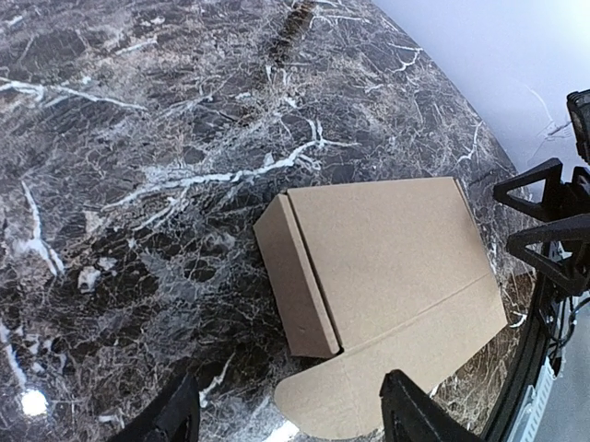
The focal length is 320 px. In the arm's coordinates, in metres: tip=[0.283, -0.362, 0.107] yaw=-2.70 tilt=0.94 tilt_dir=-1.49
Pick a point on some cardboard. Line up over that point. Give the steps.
Cardboard: pixel (383, 284)
Going straight down, the gripper lands at: (225, 376)
Error right in the picture ≈ 0.076 m
Error up in the picture ≈ 0.050 m
Picture right, in the arm's axes = (cos(yaw), sin(yaw)) = (cos(-2.70), sin(-2.70)) = (-0.904, -0.427)
Picture up, in the arm's axes = (-sin(yaw), cos(yaw)) = (0.427, -0.904)
Move = error right × picture right + error up × picture up = 0.076 × (-0.904, -0.427) + 0.050 × (0.427, -0.904) = (-0.047, -0.078) m
Goal = tip + move = (0.283, -0.362) + (-0.047, -0.078) = (0.236, -0.440) m
Length of the move = √((-0.047)² + (-0.078)²) = 0.091 m
Lined up already (within 0.02 m)? 0.091 ≥ 0.02, so no
